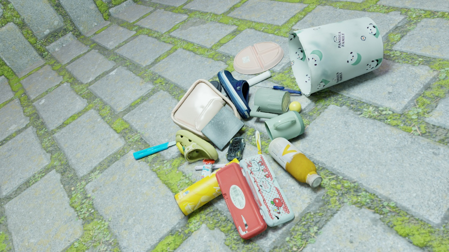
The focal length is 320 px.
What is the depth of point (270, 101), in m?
1.07
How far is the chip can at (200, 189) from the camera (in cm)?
93.9
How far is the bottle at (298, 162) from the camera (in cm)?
90.4
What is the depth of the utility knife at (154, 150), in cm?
119.3
